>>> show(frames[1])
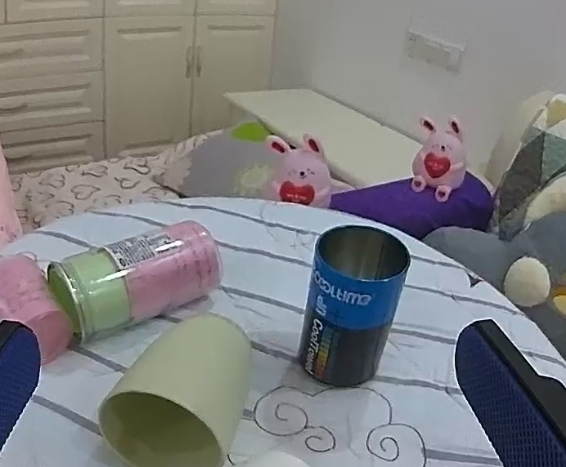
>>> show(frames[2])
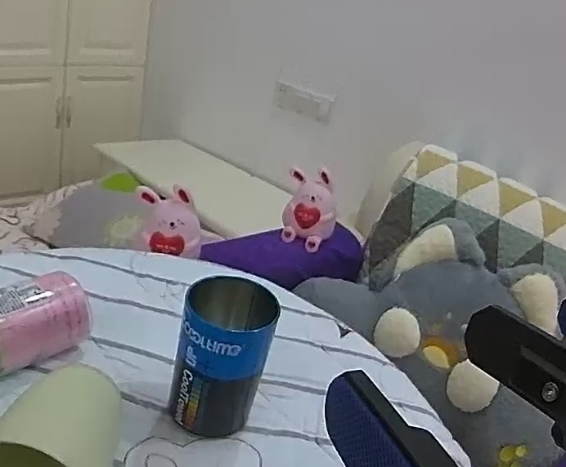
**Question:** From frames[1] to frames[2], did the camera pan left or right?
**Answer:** right

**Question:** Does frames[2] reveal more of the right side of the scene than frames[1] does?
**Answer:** yes

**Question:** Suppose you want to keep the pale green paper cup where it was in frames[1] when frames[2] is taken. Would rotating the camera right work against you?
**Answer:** yes

